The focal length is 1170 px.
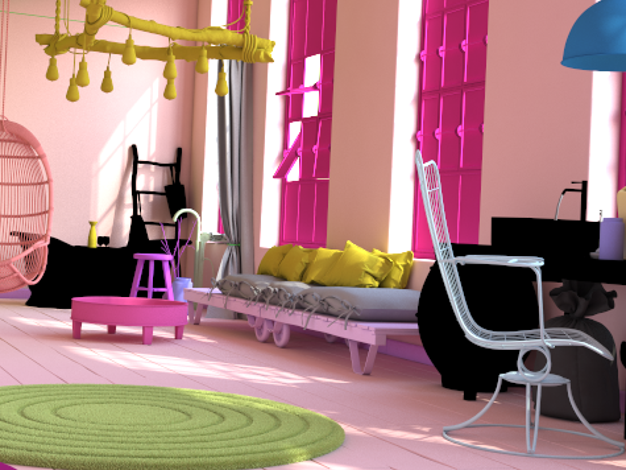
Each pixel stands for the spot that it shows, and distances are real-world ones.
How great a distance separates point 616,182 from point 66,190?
734cm

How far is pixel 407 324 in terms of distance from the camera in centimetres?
758

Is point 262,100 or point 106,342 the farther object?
point 262,100

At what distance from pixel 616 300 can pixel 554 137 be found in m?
1.08

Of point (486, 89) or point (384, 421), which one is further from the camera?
point (486, 89)

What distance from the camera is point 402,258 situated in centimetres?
838

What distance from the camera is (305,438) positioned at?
463 cm

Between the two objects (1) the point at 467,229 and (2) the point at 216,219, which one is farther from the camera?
(2) the point at 216,219

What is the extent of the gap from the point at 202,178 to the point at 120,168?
930mm

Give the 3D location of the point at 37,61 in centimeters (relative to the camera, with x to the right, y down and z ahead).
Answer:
(-298, -188, 1244)

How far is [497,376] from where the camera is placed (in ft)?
22.2

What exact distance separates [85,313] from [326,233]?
2.66 metres

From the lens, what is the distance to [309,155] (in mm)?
10686

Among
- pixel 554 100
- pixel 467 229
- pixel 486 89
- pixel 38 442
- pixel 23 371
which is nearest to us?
pixel 38 442

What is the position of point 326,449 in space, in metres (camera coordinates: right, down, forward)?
(0.05, 0.83, 4.60)

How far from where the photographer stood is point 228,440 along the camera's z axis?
4482 millimetres

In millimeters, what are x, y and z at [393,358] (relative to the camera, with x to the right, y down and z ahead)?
(564, 873, 8397)

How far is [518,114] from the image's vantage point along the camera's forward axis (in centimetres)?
728

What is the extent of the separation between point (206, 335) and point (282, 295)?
3.34 feet

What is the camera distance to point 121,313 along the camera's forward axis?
8.29 meters

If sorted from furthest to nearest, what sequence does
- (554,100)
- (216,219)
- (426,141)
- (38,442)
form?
(216,219) > (426,141) > (554,100) > (38,442)

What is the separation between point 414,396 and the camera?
21.1ft

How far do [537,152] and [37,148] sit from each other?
12.6 feet
